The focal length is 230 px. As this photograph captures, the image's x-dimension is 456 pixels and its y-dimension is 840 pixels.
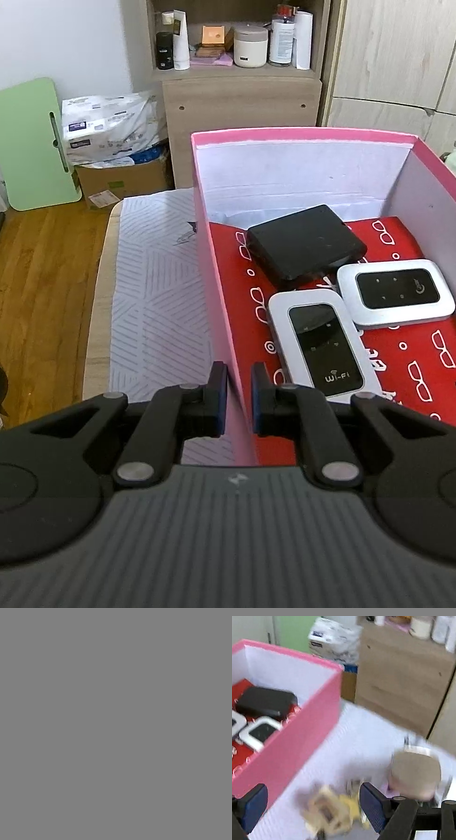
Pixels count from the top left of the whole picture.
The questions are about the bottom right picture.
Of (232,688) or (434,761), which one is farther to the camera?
(232,688)

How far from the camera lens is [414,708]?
1125 millimetres

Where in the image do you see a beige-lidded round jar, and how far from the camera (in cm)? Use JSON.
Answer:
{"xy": [414, 772], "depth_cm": 29.7}

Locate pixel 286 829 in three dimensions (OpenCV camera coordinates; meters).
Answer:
(-0.067, 0.125, 0.259)

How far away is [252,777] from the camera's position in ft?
0.711

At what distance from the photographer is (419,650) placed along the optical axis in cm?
92.8

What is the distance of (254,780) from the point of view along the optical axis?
0.222 m

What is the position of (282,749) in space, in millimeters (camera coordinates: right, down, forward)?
(-69, 24, 253)

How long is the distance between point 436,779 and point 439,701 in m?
0.818

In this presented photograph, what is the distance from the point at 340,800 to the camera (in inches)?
10.77

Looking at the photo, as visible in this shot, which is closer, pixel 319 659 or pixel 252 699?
pixel 319 659

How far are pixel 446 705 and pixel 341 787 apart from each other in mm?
843

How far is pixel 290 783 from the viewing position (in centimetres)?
30.8

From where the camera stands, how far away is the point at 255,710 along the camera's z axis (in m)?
0.354

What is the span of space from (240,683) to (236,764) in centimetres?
18.0

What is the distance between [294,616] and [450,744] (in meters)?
1.313

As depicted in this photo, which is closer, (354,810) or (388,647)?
(354,810)

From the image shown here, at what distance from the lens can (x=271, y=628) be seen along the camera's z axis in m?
1.665
